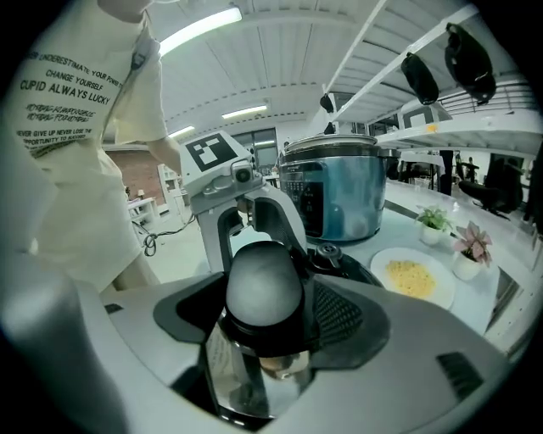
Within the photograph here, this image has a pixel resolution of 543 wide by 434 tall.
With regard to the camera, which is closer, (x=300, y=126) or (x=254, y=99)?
(x=254, y=99)

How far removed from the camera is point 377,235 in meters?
0.261

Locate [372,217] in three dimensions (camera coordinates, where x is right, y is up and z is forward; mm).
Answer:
(201, -7, 210)

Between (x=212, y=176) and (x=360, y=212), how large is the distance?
0.245m

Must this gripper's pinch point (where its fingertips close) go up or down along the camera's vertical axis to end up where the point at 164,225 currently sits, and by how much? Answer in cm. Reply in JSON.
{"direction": "down", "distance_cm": 25.1}

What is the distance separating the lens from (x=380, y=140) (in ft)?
2.118

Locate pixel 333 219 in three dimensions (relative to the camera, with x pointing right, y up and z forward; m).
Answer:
(0.114, -0.011, 0.214)

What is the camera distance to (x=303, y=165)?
0.684ft

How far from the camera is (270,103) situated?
3113 mm

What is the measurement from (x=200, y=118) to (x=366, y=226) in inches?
188.06

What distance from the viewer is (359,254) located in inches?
8.56

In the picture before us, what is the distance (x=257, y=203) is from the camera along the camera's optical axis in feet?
0.555

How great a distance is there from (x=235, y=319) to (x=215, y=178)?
5.93 inches

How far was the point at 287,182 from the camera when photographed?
9.85 inches

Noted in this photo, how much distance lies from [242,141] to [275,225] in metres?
5.550

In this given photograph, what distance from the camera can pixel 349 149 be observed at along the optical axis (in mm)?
174

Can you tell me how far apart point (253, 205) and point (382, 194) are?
9.71 inches

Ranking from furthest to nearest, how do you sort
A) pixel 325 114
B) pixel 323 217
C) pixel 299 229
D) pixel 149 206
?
pixel 325 114
pixel 149 206
pixel 323 217
pixel 299 229

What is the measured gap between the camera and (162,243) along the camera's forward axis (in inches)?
70.77

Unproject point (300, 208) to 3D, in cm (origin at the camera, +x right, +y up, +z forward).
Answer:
(6.0, 1.1, 24.0)

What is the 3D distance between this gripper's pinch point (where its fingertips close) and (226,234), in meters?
0.064

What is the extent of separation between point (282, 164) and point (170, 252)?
6.665 feet

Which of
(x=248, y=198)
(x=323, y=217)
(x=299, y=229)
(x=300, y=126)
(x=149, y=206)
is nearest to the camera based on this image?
(x=299, y=229)

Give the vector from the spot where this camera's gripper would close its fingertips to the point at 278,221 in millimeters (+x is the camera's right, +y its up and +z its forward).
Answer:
(19, 43, 61)

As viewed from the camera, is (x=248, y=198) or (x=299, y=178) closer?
(x=248, y=198)

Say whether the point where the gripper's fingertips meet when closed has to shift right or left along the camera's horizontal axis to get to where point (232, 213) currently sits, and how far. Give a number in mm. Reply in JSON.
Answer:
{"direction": "left", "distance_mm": 39}

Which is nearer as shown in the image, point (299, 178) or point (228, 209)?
point (228, 209)
